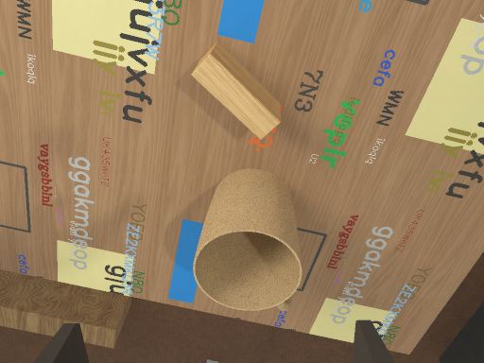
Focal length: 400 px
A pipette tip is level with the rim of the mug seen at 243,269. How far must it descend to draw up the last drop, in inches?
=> 4.2
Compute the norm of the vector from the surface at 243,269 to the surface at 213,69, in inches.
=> 8.0
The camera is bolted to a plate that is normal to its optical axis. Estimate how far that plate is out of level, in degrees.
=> 31
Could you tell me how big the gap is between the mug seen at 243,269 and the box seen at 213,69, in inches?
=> 2.1
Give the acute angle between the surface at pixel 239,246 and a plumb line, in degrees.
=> 4
